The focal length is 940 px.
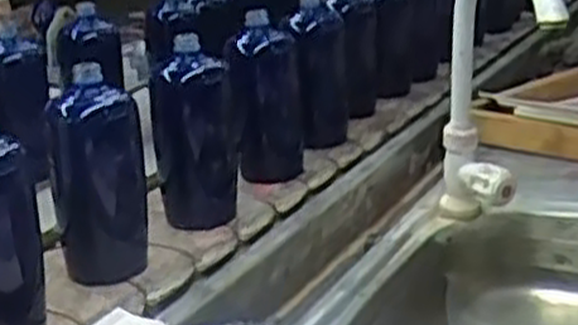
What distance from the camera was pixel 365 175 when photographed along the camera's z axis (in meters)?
1.05

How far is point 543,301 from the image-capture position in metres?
0.93

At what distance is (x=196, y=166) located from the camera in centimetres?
97.9

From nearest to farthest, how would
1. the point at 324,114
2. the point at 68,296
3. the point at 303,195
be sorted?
the point at 68,296, the point at 303,195, the point at 324,114

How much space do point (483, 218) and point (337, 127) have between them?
0.24 metres

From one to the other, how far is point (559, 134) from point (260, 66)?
0.36 meters

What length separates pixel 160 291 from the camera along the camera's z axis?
0.80 metres

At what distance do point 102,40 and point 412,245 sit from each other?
525 millimetres

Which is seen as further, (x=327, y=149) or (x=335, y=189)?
(x=327, y=149)

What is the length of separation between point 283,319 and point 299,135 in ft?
1.07

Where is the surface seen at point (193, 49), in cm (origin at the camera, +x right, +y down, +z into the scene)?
(-9.6, -11.4, 94.7)

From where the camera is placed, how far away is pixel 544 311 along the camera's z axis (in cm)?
92.4

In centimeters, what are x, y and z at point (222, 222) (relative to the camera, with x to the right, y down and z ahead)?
(-6.8, 6.2, 97.3)

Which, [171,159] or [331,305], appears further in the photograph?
[171,159]

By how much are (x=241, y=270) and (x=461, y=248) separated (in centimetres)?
28.2

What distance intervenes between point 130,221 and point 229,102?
228 mm

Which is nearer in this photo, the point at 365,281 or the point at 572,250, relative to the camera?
the point at 365,281

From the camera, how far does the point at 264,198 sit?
1.05m

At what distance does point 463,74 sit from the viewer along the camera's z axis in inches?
38.49

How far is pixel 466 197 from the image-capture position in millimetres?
1009

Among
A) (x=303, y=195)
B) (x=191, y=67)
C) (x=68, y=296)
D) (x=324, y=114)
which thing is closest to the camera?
(x=68, y=296)

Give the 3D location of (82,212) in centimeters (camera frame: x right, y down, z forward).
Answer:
(-18.6, 4.5, 84.4)

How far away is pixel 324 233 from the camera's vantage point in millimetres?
963
